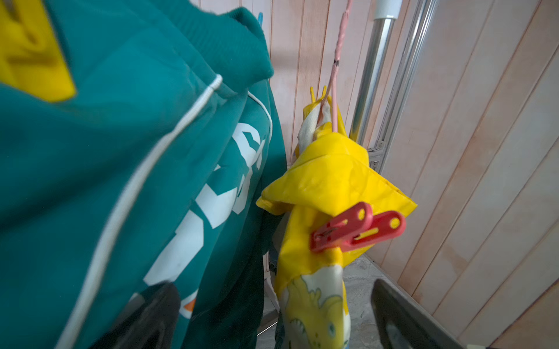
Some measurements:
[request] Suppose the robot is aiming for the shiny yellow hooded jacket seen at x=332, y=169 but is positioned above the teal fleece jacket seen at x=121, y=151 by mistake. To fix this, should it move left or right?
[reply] Right
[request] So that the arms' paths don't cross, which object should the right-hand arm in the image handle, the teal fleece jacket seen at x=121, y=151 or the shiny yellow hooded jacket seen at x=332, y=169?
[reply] The shiny yellow hooded jacket
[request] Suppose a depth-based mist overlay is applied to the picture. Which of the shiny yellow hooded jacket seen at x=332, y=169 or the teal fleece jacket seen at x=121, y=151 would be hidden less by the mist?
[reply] The teal fleece jacket
